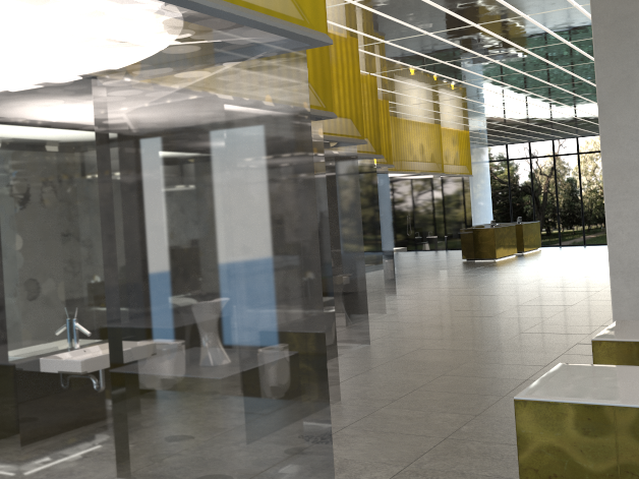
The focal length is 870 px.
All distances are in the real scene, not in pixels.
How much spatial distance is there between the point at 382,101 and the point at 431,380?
14.8 m

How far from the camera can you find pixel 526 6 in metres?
15.8

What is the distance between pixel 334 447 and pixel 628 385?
365cm

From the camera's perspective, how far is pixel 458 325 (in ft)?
64.3

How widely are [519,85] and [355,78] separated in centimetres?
1086

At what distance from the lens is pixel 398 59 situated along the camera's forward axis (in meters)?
20.0

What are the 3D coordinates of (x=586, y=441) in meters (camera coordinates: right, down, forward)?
(1.77, 1.38, 6.52)

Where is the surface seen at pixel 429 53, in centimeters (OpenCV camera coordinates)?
(231, -405, 1963)

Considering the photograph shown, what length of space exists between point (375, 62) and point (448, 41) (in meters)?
2.04

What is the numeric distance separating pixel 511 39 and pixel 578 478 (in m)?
13.7

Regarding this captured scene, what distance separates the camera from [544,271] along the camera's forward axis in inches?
1344

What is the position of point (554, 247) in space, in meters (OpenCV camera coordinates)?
(12.30, 0.39, 50.81)

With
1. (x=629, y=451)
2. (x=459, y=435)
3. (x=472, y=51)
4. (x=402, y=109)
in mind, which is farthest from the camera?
(x=402, y=109)

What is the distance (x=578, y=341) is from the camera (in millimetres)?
16948

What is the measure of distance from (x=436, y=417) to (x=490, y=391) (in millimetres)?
1775

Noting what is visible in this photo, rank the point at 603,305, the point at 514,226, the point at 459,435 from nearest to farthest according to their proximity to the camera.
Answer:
the point at 459,435
the point at 603,305
the point at 514,226

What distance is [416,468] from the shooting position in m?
8.99

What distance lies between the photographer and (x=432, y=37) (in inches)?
700

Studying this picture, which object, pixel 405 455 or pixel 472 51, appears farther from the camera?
pixel 472 51

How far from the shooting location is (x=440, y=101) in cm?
2866

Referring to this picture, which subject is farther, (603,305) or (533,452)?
(603,305)

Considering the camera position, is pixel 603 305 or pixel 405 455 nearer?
pixel 405 455

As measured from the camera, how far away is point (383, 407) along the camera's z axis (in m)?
11.8
